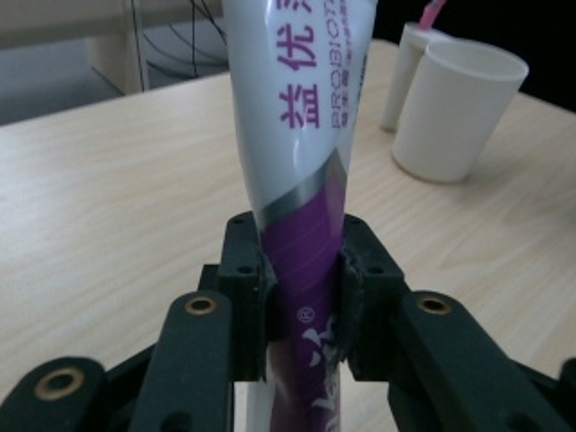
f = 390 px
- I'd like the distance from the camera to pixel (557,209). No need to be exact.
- 0.34 metres
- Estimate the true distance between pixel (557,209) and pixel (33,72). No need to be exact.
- 2.23 metres
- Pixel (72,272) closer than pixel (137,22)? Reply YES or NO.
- YES
